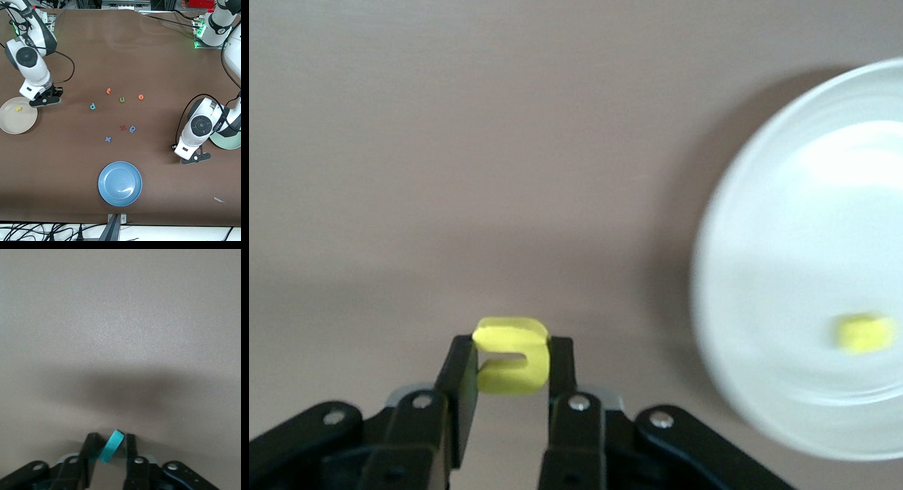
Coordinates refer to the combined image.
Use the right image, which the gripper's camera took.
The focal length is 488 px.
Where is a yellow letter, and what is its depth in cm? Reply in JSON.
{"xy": [511, 348], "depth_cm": 15.0}
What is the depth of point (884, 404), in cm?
25.8
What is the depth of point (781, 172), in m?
0.233
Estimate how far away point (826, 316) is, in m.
0.250
